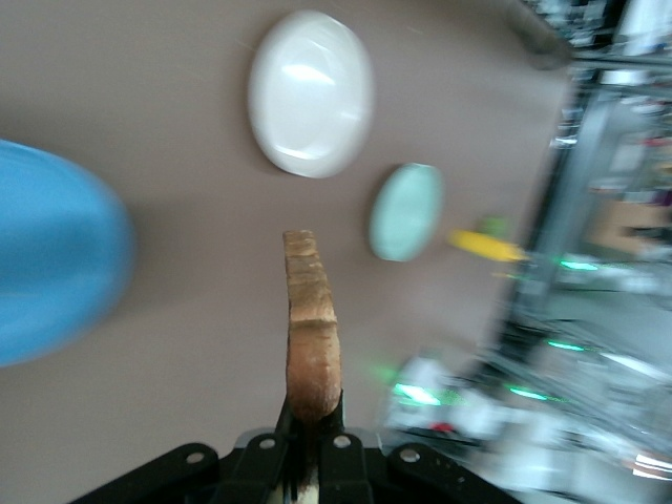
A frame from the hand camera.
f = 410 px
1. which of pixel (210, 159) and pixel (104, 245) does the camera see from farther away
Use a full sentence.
Comparing pixel (210, 159) with pixel (104, 245), the object at greater depth is pixel (210, 159).
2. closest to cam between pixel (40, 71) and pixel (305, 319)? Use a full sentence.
Out of pixel (40, 71) and pixel (305, 319), closest to the camera is pixel (305, 319).
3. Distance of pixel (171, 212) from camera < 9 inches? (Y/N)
N
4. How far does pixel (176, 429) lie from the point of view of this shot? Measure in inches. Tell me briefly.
The camera's distance to pixel (176, 429) comes out to 23.1 inches.
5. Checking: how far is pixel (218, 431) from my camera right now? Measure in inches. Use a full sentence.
The estimated depth of pixel (218, 431) from the camera is 26.0 inches.
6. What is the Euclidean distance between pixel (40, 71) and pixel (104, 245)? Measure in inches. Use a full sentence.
Taking depth into account, pixel (40, 71) and pixel (104, 245) are 6.4 inches apart.
